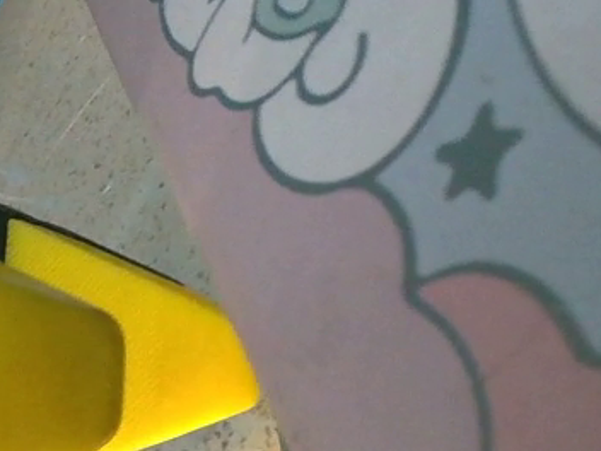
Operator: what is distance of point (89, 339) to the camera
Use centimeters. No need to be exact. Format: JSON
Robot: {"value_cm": 7}
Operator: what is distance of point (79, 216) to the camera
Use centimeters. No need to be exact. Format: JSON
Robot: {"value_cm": 28}
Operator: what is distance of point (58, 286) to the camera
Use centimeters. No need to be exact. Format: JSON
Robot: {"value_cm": 14}
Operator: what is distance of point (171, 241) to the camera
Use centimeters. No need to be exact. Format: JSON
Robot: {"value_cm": 22}
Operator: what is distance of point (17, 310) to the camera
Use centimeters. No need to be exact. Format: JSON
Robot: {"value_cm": 7}
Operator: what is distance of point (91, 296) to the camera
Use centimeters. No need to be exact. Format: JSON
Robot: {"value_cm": 13}
